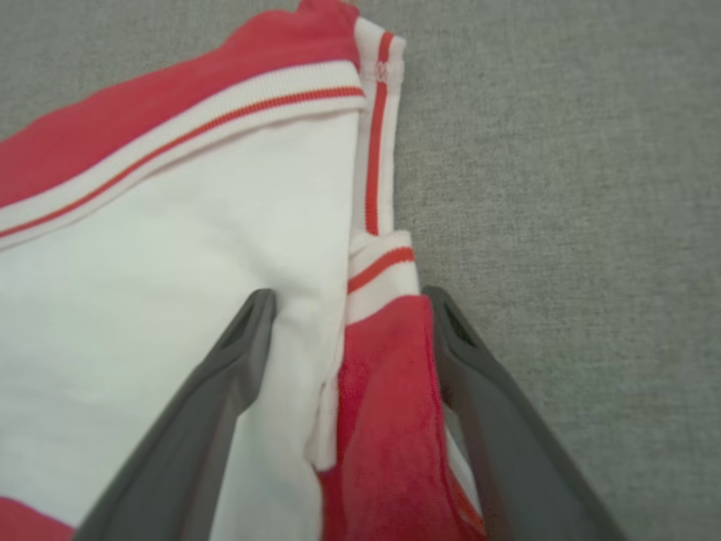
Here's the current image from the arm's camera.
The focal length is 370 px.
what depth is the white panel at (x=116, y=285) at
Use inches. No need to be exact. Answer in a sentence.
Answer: Along the camera's viewing axis, the white panel at (x=116, y=285) is 4 in out.
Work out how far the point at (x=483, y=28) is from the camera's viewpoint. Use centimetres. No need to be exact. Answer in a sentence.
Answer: Relative to the camera, the point at (x=483, y=28) sits at a depth of 12 cm.
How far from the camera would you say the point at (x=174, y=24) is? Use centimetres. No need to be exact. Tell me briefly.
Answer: The depth of the point at (x=174, y=24) is 14 cm.
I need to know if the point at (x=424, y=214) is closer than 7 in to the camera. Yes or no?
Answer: yes
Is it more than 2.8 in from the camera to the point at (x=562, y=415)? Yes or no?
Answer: yes
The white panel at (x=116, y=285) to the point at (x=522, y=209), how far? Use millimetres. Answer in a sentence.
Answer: The real-world distance between the white panel at (x=116, y=285) and the point at (x=522, y=209) is approximately 123 mm.
